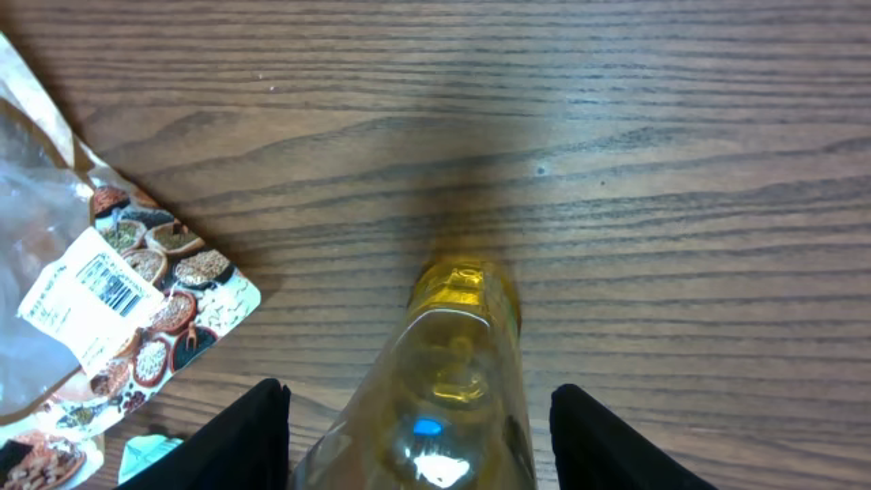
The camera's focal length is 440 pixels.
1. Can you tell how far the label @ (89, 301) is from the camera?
about 16.7 cm
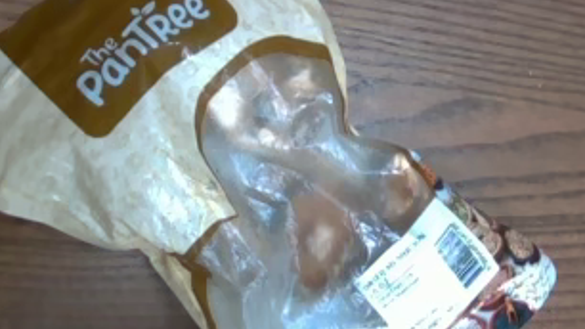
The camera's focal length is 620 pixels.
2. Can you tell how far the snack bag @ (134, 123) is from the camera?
about 19.9 cm
